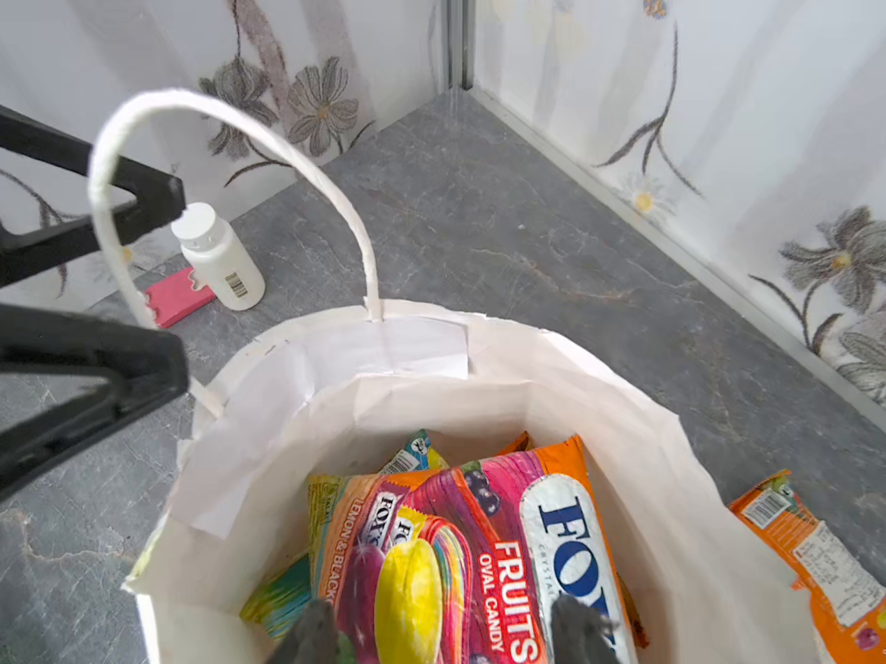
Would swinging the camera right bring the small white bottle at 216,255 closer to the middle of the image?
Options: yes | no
no

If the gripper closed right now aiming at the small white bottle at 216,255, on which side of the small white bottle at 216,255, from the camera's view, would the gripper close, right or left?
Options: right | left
right

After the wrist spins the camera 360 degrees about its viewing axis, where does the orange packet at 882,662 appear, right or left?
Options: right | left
right

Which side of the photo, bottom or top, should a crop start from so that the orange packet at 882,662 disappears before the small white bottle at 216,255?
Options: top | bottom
bottom

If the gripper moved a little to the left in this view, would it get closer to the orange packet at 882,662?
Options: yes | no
no

